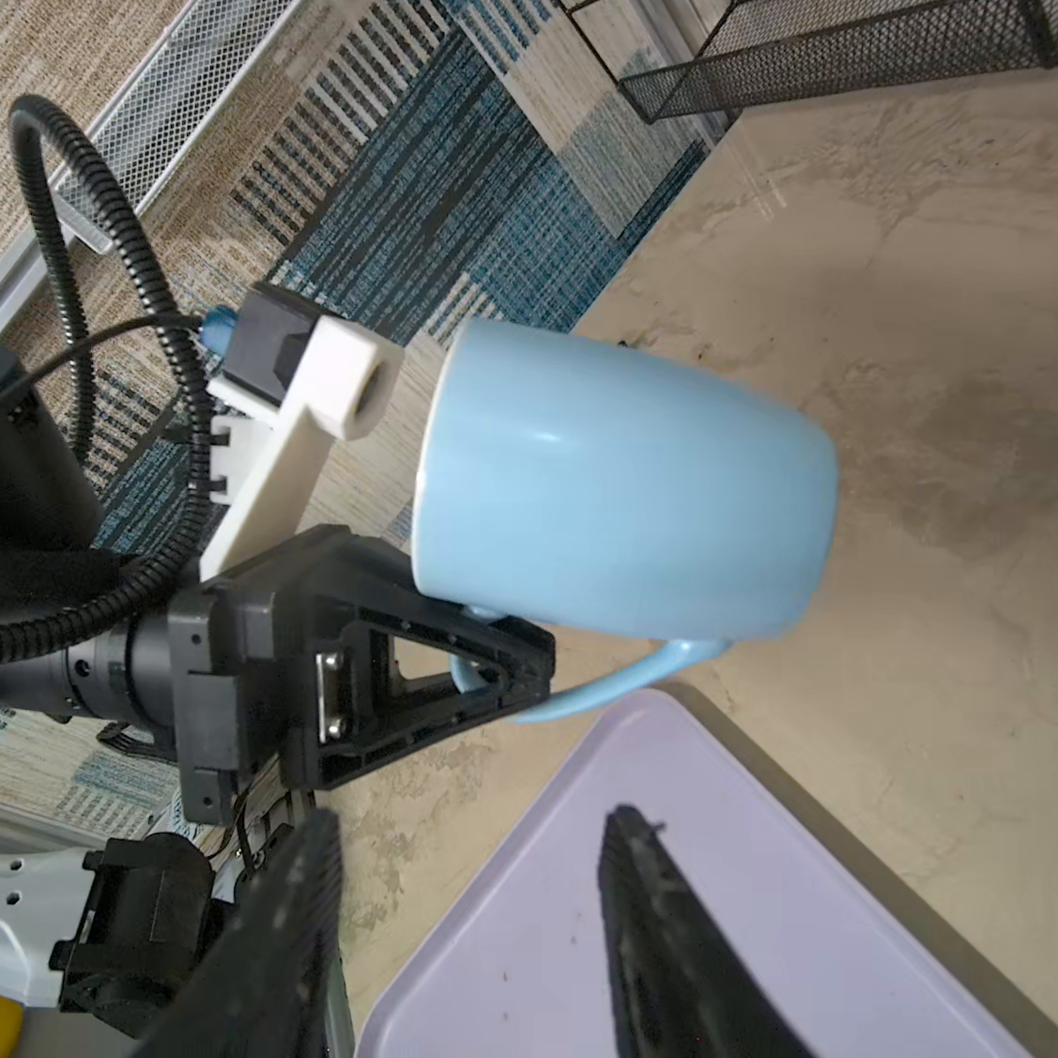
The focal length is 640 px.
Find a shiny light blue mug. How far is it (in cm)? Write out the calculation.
Position in the image: (623, 477)
Opposite edges: (415, 496), (813, 591)
Size in the image = √((813 - 415)² + (591 - 496)²) = 409 px
Real size ≈ 10.4 cm
Depth = focal length · real size / size in the image = 640 · 10.4 / 409 = 16.3 cm
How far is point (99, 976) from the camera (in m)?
0.35
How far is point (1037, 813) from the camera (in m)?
0.22
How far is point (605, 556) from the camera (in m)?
0.16
